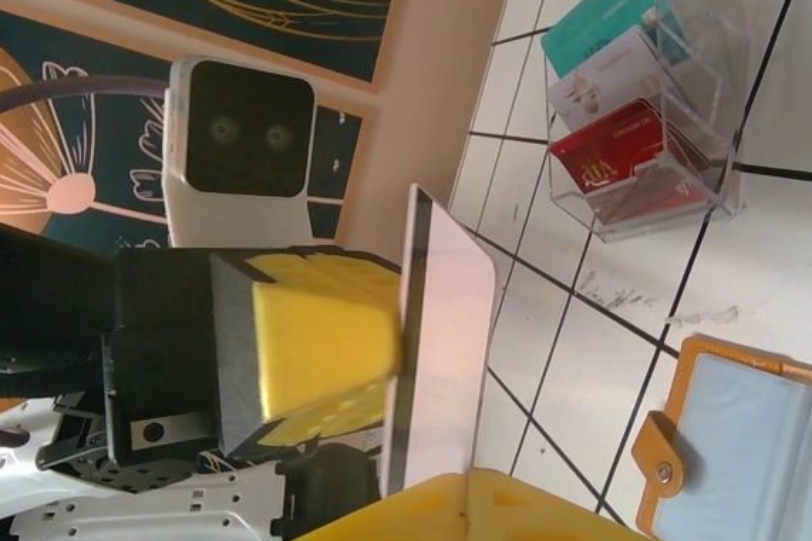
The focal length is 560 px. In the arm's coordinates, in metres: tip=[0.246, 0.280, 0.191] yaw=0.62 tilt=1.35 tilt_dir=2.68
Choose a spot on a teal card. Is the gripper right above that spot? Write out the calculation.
Teal card: pixel (612, 19)
Where the gripper would land: right of the picture
Gap right in the picture ≈ -0.033 m
Gap up in the picture ≈ 0.266 m
Picture right, in the arm's axes = (cos(yaw), sin(yaw)) = (cos(0.62), sin(0.62)) = (0.814, 0.581)
Picture up, in the arm's axes = (-sin(yaw), cos(yaw)) = (-0.581, 0.814)
Move = gap right · picture right + gap up · picture up = -0.033 · (0.814, 0.581) + 0.266 · (-0.581, 0.814) = (-0.181, 0.197) m
New position = tip + move = (0.246, 0.280) + (-0.181, 0.197) = (0.065, 0.477) m
Distance to move = √((-0.181)² + 0.197²) = 0.268 m
Lined up (within 0.02 m)? 0.268 ≥ 0.02, so no
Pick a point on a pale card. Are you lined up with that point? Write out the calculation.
Pale card: pixel (605, 76)
Where the gripper would land: right of the picture
Gap right in the picture ≈ -0.053 m
Gap up in the picture ≈ 0.244 m
Picture right, in the arm's axes = (cos(yaw), sin(yaw)) = (cos(0.62), sin(0.62)) = (0.814, 0.581)
Picture up, in the arm's axes = (-sin(yaw), cos(yaw)) = (-0.581, 0.814)
Move = gap right · picture right + gap up · picture up = -0.053 · (0.814, 0.581) + 0.244 · (-0.581, 0.814) = (-0.185, 0.168) m
New position = tip + move = (0.246, 0.280) + (-0.185, 0.168) = (0.061, 0.448) m
Distance to move = √((-0.185)² + 0.168²) = 0.250 m
Lined up (within 0.02 m)? 0.250 ≥ 0.02, so no
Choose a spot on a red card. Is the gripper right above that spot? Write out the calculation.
Red card: pixel (619, 154)
Where the gripper would land: right of the picture
Gap right in the picture ≈ -0.070 m
Gap up in the picture ≈ 0.206 m
Picture right, in the arm's axes = (cos(yaw), sin(yaw)) = (cos(0.62), sin(0.62)) = (0.814, 0.581)
Picture up, in the arm's axes = (-sin(yaw), cos(yaw)) = (-0.581, 0.814)
Move = gap right · picture right + gap up · picture up = -0.070 · (0.814, 0.581) + 0.206 · (-0.581, 0.814) = (-0.177, 0.127) m
New position = tip + move = (0.246, 0.280) + (-0.177, 0.127) = (0.069, 0.407) m
Distance to move = √((-0.177)² + 0.127²) = 0.218 m
Lined up (within 0.02 m)? 0.218 ≥ 0.02, so no
